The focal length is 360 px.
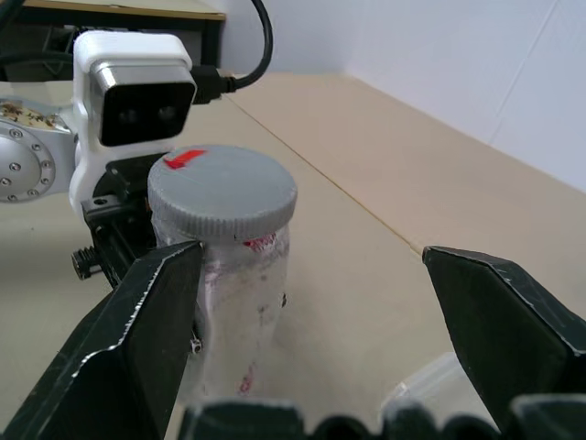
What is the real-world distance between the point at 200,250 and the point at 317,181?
37.5cm

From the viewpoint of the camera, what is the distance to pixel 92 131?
174mm

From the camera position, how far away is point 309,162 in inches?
20.19

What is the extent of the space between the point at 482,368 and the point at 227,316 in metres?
0.085

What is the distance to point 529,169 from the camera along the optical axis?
63.3 centimetres

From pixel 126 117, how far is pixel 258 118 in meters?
0.465

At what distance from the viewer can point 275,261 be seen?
0.434ft

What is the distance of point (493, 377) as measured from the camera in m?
0.073

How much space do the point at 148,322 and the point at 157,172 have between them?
7.4 cm

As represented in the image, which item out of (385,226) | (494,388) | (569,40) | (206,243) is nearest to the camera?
(494,388)

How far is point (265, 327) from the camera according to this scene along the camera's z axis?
0.510ft

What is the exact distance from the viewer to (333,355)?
0.880ft

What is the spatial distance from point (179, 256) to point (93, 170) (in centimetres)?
13.3

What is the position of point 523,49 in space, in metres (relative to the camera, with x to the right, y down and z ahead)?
(0.414, -0.298, 0.630)

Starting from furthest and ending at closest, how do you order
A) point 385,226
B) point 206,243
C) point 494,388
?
point 385,226 > point 206,243 > point 494,388

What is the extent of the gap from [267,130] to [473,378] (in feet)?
1.739

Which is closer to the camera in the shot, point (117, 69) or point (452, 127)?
point (117, 69)

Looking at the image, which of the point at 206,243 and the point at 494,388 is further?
the point at 206,243

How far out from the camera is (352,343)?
0.279m

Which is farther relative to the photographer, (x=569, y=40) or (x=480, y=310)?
(x=569, y=40)

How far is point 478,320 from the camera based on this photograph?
7.7cm

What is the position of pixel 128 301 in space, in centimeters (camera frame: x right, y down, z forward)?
(-2.9, 1.5, 6.4)

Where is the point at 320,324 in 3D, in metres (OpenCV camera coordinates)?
(0.025, 0.085, 0.289)
